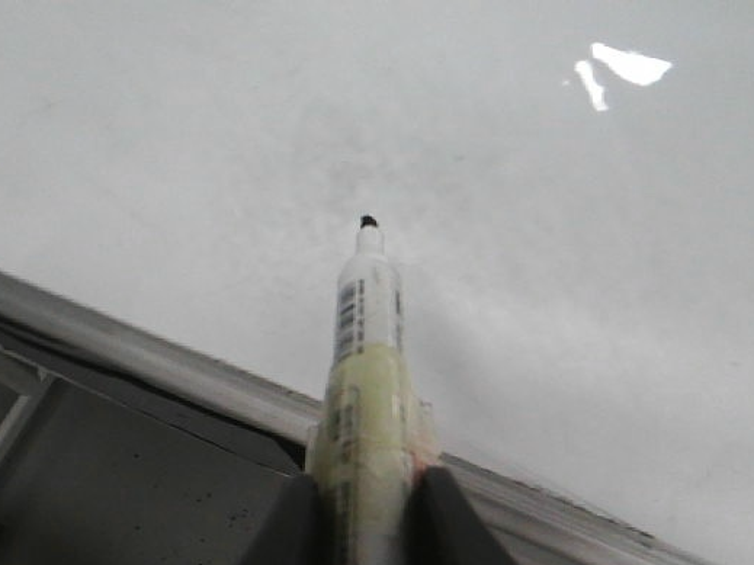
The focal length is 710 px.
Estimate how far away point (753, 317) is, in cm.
20.0
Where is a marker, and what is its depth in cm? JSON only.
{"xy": [374, 443], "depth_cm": 11.3}
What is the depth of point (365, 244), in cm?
16.7
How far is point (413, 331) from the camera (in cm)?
24.6
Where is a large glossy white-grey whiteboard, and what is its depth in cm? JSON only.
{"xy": [170, 163], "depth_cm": 25.9}
